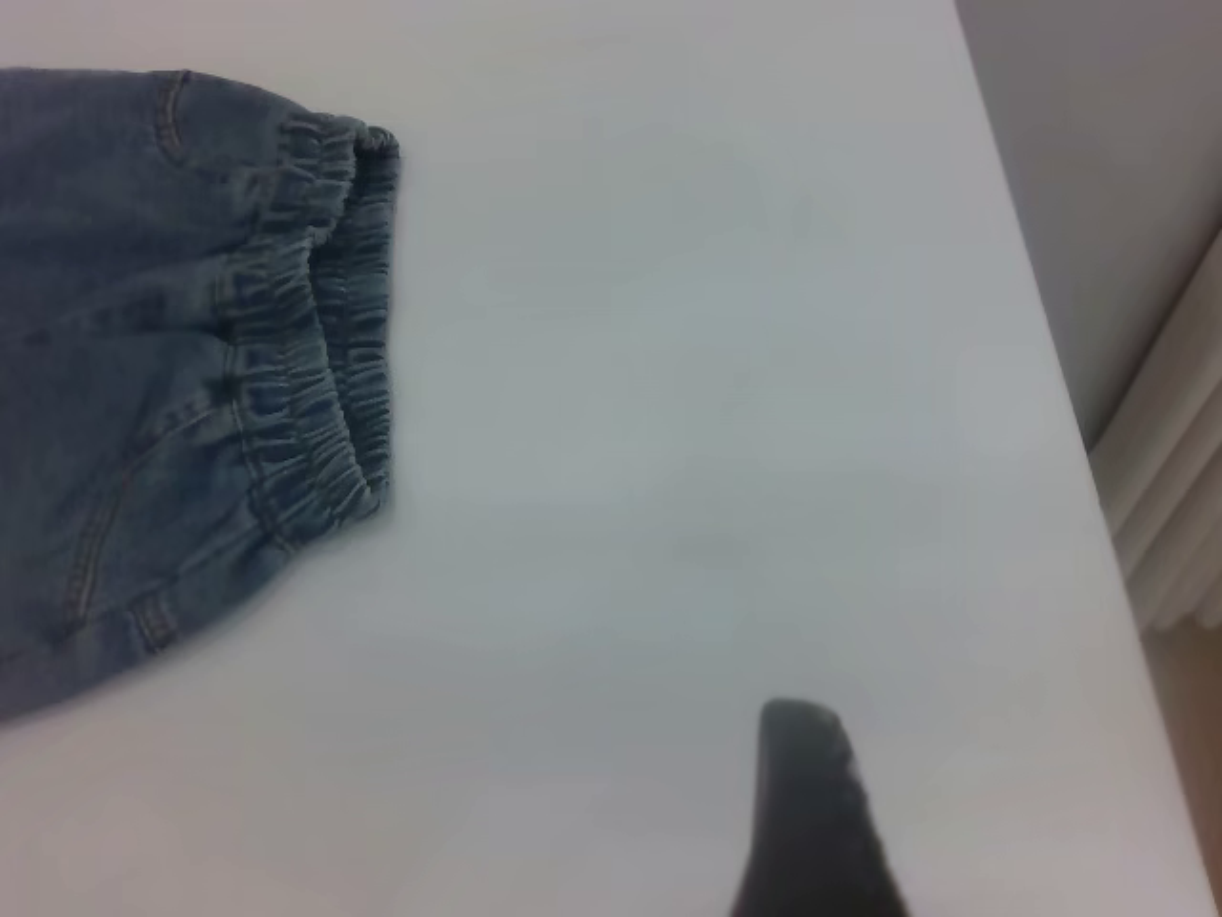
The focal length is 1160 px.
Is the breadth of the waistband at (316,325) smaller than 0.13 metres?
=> yes
